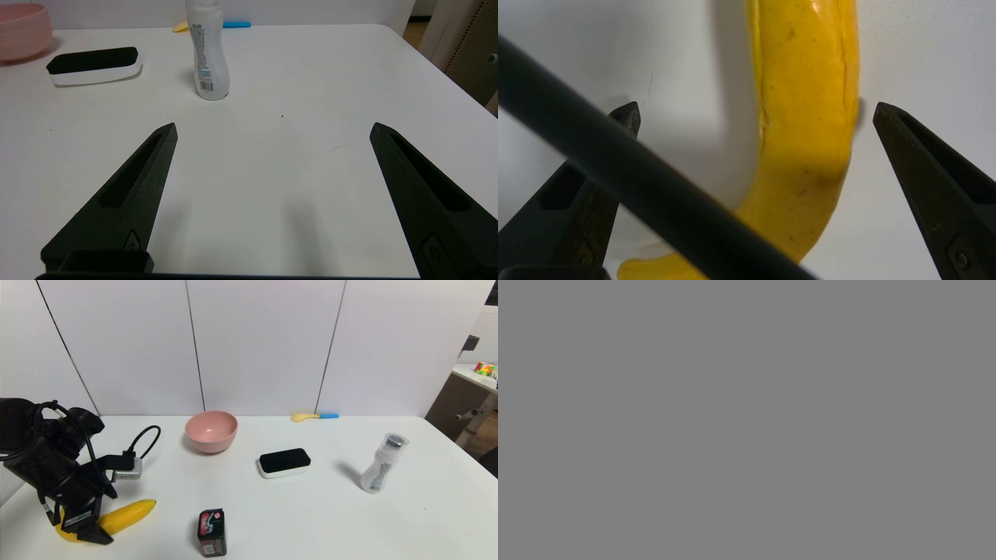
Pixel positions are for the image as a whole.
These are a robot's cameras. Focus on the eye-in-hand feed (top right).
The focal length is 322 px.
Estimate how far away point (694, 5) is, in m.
0.121
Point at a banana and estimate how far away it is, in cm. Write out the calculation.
Position in the image: (805, 89)
Endpoints: (756, 99), (857, 103)
Span in the image = √((857 − 756)² + (103 − 99)²) = 101 px
True span ≈ 3.2 cm
Distance = focal length × true span / span in the image = 322 × 3.2 / 101 = 10.2 cm
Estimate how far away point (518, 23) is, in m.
0.127
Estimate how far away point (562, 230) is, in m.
0.068
